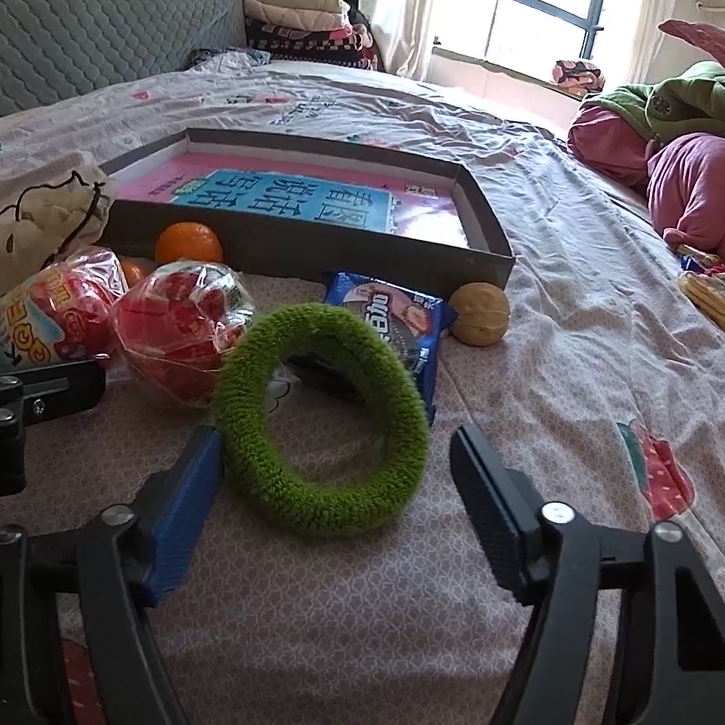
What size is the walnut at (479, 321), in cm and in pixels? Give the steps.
True size ~ 3.3 cm
Opposite edges: (478, 282), (481, 346)
Apparent size = sqrt((481 - 478)**2 + (346 - 282)**2) = 64 px
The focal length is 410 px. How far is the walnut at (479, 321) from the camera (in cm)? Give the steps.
Distance from the camera = focal length * true size / apparent size = 410 * 3.3 / 64 = 21.1 cm
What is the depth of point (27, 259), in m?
0.150
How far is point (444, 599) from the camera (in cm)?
10.2
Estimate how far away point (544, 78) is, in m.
2.318
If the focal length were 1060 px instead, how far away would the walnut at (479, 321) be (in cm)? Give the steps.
Distance from the camera = focal length * true size / apparent size = 1060 * 3.3 / 64 = 54.7 cm
